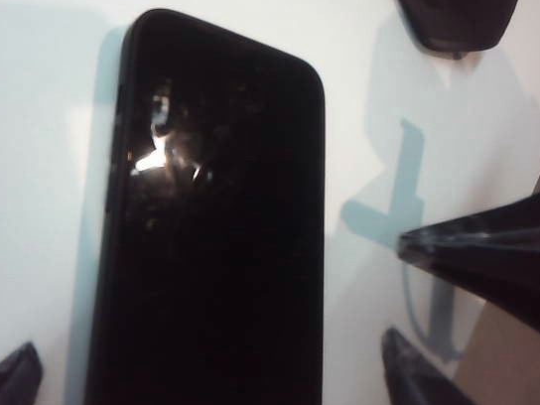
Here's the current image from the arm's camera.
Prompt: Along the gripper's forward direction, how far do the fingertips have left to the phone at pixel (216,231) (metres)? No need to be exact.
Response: 0.05 metres

